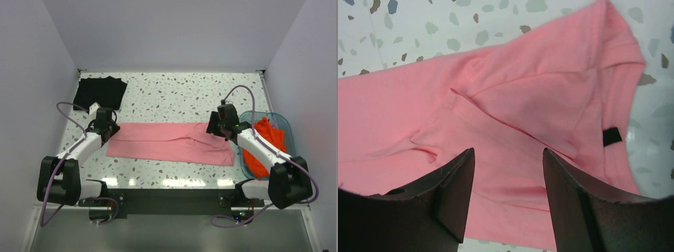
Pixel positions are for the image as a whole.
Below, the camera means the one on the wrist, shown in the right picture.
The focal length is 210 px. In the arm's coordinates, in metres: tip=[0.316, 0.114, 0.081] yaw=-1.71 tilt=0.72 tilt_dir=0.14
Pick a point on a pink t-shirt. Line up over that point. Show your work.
Pink t-shirt: pixel (522, 94)
Going straight down, the gripper lands at: (524, 135)
Offset right in the picture: about -0.004 m
Offset up in the picture: about 0.041 m
Picture right, in the arm's axes = (cos(yaw), sin(yaw)) = (cos(-1.71), sin(-1.71)) = (-0.139, -0.990)
Picture up, in the arm's axes = (-sin(yaw), cos(yaw)) = (0.990, -0.139)
Move = offset right * picture right + offset up * picture up = -0.004 * (-0.139, -0.990) + 0.041 * (0.990, -0.139) = (0.041, -0.002) m
New position = tip + move = (0.316, 0.114) + (0.041, -0.002) = (0.357, 0.112) m
Length of the move = sqrt(0.041^2 + (-0.002)^2) = 0.041 m
Lined up before moving (within 0.02 m)? 0.041 >= 0.02, so no
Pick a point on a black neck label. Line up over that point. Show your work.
Black neck label: pixel (611, 136)
Going straight down, the gripper lands at: (524, 135)
Offset right in the picture: about 0.084 m
Offset up in the picture: about 0.002 m
Picture right, in the arm's axes = (cos(yaw), sin(yaw)) = (cos(-1.71), sin(-1.71)) = (-0.139, -0.990)
Picture up, in the arm's axes = (-sin(yaw), cos(yaw)) = (0.990, -0.139)
Move = offset right * picture right + offset up * picture up = 0.084 * (-0.139, -0.990) + 0.002 * (0.990, -0.139) = (-0.010, -0.083) m
New position = tip + move = (0.316, 0.114) + (-0.010, -0.083) = (0.306, 0.031) m
Length of the move = sqrt((-0.010)^2 + (-0.083)^2) = 0.084 m
Lined up before moving (within 0.02 m)? 0.084 >= 0.02, so no
